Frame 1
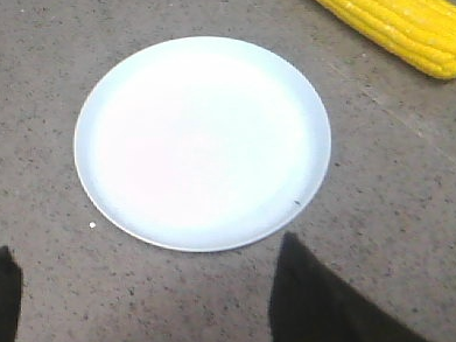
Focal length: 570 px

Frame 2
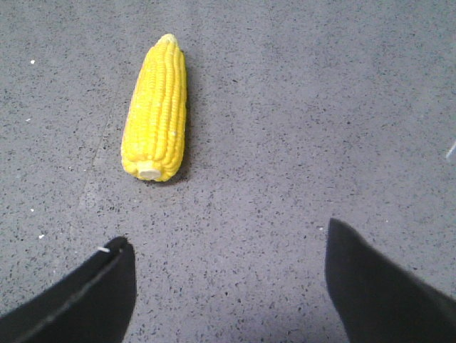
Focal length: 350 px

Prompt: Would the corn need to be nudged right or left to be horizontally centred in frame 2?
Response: right

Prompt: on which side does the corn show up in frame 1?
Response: right

